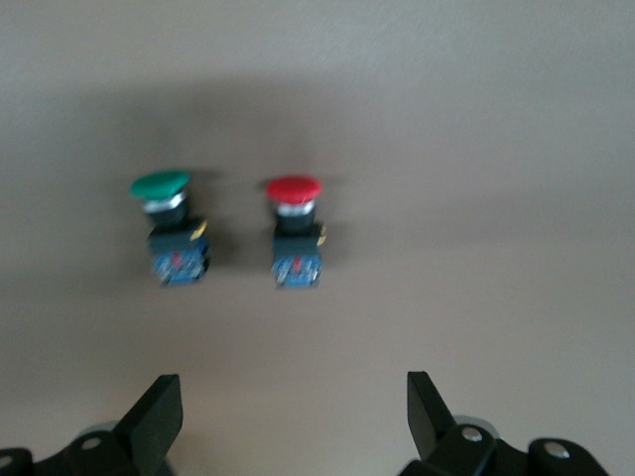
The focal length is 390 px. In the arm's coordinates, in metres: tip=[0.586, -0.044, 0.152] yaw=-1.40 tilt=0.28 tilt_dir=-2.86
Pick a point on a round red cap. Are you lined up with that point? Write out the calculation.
Round red cap: at (292, 188)
Where the gripper would land: (297, 254)
Gap right in the image ≈ -0.002 m
Gap up in the image ≈ 0.048 m
Image right, in the arm's axes = (cos(yaw), sin(yaw)) = (cos(-1.40), sin(-1.40)) = (0.170, -0.985)
Image up, in the arm's axes = (-sin(yaw), cos(yaw)) = (0.985, 0.170)
Move = gap right × image right + gap up × image up = -0.002 × (0.170, -0.985) + 0.048 × (0.985, 0.170) = (0.047, 0.010) m
Target = tip + move = (0.586, -0.044) + (0.047, 0.010) = (0.633, -0.034) m
Length of the move = √(0.047² + 0.010²) = 0.048 m
Lined up (within 0.02 m)? 0.048 ≥ 0.02, so no
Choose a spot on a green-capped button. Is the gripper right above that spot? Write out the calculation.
Green-capped button: at (160, 185)
Where the gripper would land: (297, 254)
Gap right in the image ≈ -0.091 m
Gap up in the image ≈ 0.053 m
Image right, in the arm's axes = (cos(yaw), sin(yaw)) = (cos(-1.40), sin(-1.40)) = (0.170, -0.985)
Image up, in the arm's axes = (-sin(yaw), cos(yaw)) = (0.985, 0.170)
Move = gap right × image right + gap up × image up = -0.091 × (0.170, -0.985) + 0.053 × (0.985, 0.170) = (0.037, 0.099) m
Target = tip + move = (0.586, -0.044) + (0.037, 0.099) = (0.623, 0.055) m
Length of the move = √(0.037² + 0.099²) = 0.106 m
Lined up (within 0.02 m)? 0.106 ≥ 0.02, so no
